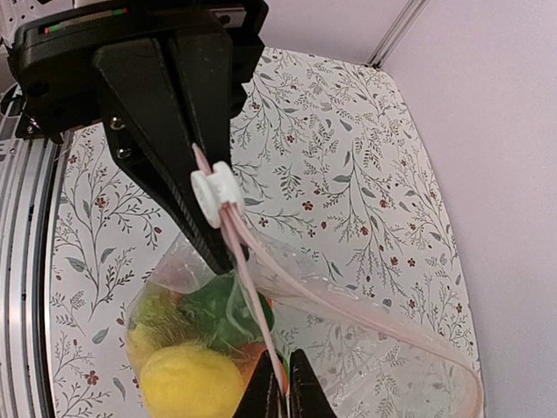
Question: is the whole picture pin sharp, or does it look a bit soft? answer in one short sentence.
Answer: it looks a bit soft and grainy rather than pin sharp.

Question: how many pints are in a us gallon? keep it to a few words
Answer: eight pints

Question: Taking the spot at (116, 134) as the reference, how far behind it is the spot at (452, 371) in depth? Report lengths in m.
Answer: 0.320 meters

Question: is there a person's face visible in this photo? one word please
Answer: no

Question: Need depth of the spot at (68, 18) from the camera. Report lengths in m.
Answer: 0.069 meters

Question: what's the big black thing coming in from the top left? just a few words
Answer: a robot gripper

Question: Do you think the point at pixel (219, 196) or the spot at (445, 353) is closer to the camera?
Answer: the point at pixel (219, 196)

